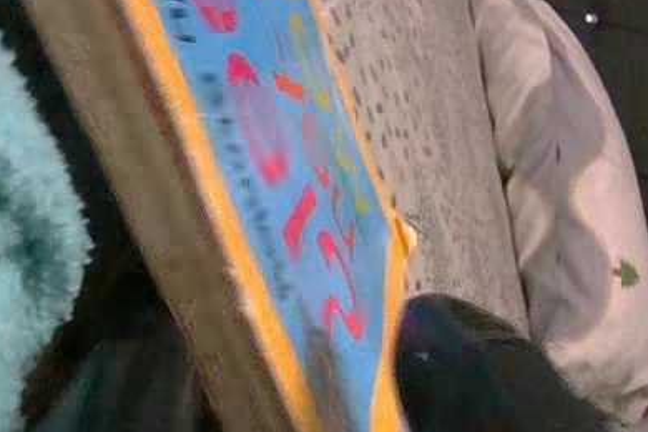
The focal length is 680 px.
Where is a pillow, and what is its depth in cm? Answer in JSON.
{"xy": [579, 231], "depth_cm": 88.8}
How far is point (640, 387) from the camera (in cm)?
99.8
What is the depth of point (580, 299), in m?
0.879
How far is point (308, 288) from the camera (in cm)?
11.5
